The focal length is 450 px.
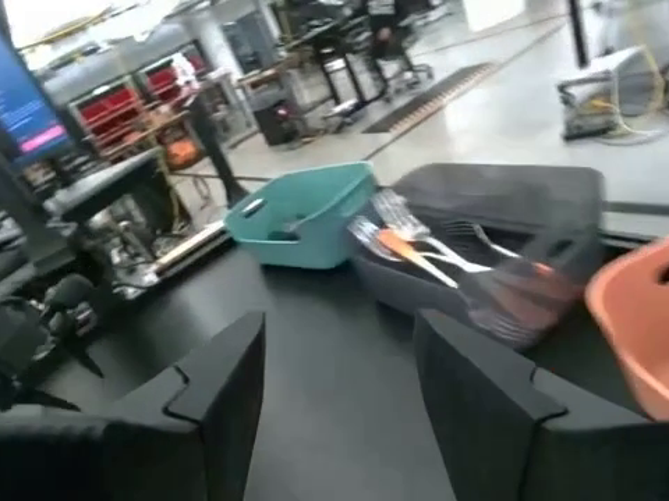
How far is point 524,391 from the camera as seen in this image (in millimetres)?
68

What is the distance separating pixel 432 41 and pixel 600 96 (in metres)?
3.256

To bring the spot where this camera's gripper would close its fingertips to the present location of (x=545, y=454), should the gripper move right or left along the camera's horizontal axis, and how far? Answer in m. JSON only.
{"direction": "right", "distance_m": 0.026}

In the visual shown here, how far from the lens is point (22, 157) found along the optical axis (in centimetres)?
108.3

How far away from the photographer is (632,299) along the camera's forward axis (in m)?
0.253

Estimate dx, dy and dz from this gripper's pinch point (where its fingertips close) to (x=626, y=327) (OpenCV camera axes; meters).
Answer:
(0.154, 0.022, 0.144)

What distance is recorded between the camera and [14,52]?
38.76 inches

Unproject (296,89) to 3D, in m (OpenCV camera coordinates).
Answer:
(-0.452, -1.850, 5.200)

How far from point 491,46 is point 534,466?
5.688 m

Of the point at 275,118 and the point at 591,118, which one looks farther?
the point at 275,118

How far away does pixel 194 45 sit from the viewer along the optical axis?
4749mm

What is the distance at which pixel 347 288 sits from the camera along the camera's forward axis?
505mm

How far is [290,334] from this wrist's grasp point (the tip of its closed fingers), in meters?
0.370

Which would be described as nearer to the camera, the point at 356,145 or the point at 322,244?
the point at 322,244

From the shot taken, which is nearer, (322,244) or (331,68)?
(322,244)

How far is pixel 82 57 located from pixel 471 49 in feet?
13.676

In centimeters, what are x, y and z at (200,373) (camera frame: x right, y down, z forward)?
(-2.2, 2.0, 7.1)

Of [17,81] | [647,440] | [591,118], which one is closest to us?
[647,440]

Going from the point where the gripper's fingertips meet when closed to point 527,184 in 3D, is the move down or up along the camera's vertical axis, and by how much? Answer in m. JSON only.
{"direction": "up", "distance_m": 0.076}

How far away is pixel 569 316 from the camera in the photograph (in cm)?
35.0

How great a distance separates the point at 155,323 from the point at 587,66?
3.528m

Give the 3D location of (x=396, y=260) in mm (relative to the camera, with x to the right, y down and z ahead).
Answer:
(57, 10, 432)

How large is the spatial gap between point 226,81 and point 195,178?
117.2cm

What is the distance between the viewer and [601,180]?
13.11 inches

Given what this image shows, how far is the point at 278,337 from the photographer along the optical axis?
1.560ft

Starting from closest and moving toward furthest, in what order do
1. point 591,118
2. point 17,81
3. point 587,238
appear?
point 587,238
point 17,81
point 591,118

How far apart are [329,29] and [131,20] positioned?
80.97 inches
